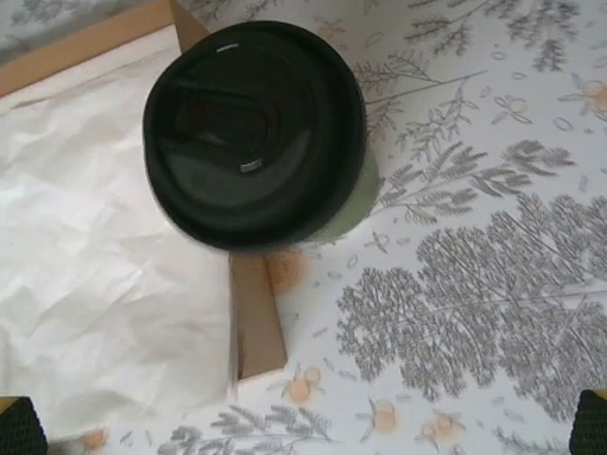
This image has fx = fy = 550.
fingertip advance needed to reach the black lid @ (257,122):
11.7 centimeters
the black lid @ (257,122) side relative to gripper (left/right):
left
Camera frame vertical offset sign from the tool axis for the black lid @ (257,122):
up
